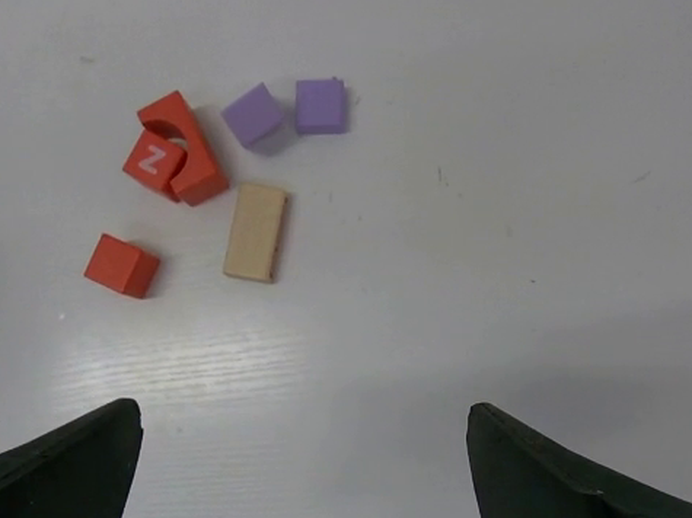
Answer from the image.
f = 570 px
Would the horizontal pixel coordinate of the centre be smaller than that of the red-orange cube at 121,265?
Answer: no
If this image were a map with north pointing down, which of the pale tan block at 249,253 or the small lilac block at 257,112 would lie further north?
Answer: the pale tan block
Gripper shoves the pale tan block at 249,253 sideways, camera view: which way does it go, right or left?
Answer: left
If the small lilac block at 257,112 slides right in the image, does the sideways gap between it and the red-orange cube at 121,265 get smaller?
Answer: no
